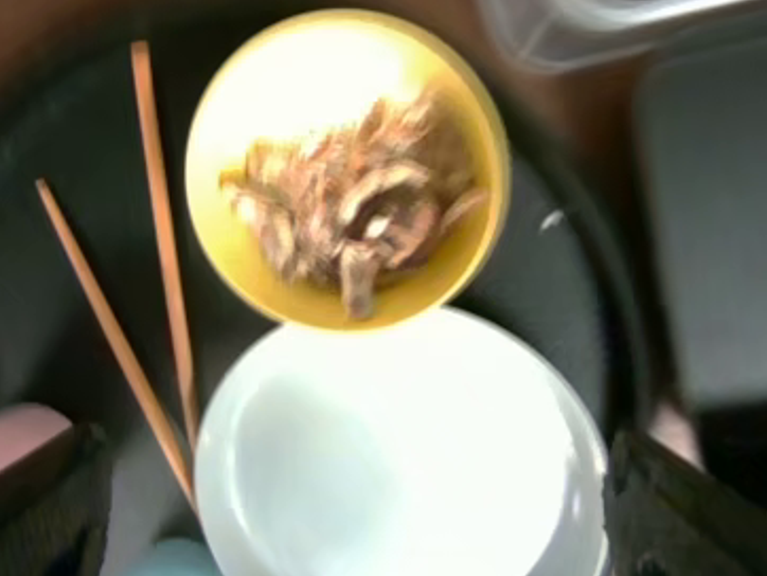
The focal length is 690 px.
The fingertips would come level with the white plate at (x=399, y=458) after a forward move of seventeen centimetres.
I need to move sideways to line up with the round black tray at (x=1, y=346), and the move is eighteen centimetres to the left.
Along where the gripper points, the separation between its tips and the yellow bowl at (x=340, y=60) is nineteen centimetres.
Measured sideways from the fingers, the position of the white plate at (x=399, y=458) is two centimetres to the right.
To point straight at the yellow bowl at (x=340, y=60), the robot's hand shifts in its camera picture up.
